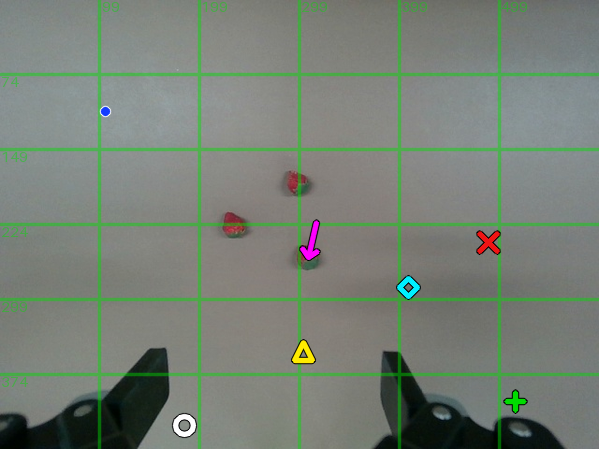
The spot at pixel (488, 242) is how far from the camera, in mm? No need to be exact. approximately 563 mm
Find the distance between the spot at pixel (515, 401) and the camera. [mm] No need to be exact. approximately 617 mm
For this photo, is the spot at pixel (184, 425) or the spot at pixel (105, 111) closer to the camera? the spot at pixel (105, 111)
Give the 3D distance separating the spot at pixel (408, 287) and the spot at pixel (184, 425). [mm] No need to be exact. approximately 448 mm
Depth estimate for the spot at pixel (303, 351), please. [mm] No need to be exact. approximately 597 mm
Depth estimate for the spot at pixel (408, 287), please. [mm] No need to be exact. approximately 577 mm
